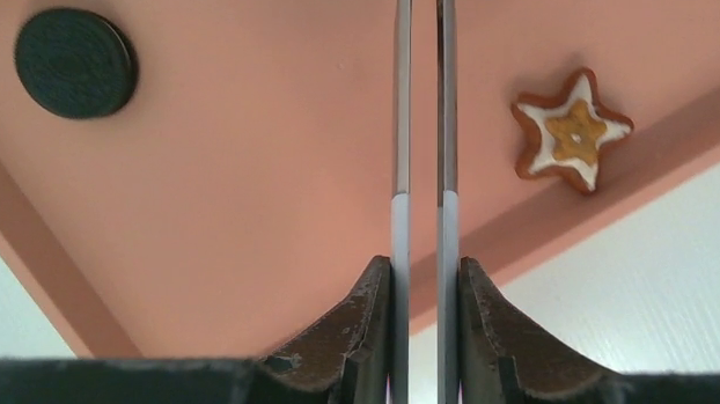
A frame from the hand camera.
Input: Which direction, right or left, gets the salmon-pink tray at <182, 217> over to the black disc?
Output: left
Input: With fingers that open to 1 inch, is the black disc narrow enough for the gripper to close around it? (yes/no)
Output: no
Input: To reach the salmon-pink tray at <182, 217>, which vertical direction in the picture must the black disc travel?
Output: down
